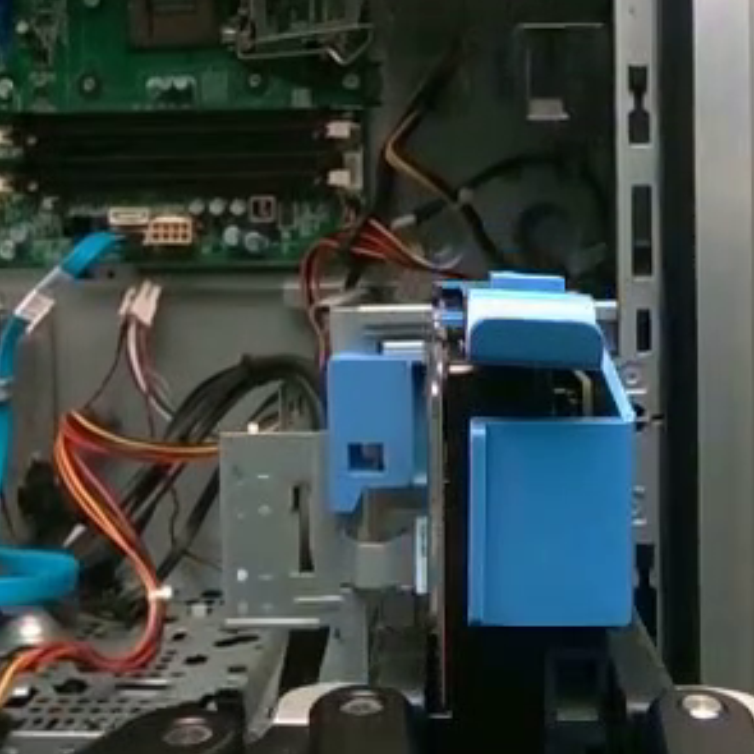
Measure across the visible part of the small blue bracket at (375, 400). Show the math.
Actual size ~ 4.0 cm
Endpoints: (375, 351), (375, 489)
Apparent size = 489 - 351 = 138 px
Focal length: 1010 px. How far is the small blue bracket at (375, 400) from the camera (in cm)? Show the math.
Distance from the camera = focal length * actual size / apparent size = 1010 * 4.0 / 138 = 29.3 cm
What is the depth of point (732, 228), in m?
0.462
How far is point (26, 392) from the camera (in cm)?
43.1
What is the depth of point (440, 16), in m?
0.381
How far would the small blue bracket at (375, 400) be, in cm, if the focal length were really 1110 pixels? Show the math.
Distance from the camera = focal length * actual size / apparent size = 1110 * 4.0 / 138 = 32.2 cm
